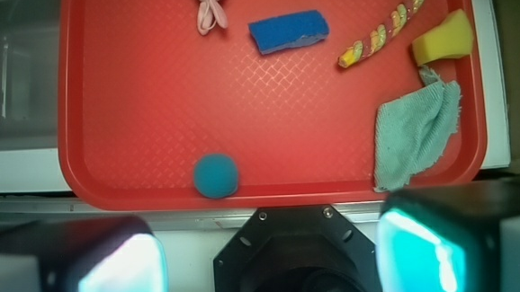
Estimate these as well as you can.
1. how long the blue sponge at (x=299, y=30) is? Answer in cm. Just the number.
7.4
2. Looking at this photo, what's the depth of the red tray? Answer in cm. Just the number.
29.6
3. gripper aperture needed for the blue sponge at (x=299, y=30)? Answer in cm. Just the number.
3.3
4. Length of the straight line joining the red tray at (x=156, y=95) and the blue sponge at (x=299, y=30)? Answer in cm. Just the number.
15.6
